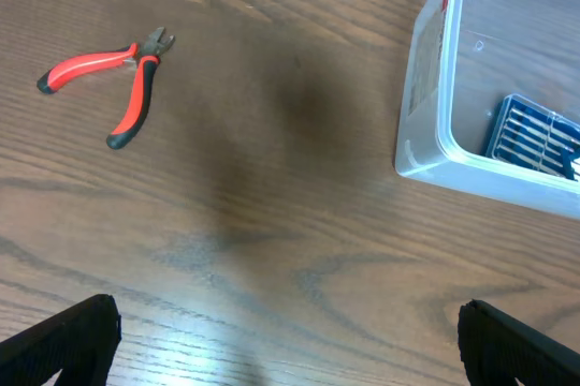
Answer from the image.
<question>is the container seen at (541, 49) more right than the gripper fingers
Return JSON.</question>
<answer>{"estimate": true}</answer>
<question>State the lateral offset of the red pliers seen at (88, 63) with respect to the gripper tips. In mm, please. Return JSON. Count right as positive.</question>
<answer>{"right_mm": -161}</answer>
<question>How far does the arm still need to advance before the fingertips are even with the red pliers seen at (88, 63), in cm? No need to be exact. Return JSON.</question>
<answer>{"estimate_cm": 22}</answer>
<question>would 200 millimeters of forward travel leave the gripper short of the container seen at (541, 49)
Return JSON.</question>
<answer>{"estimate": true}</answer>
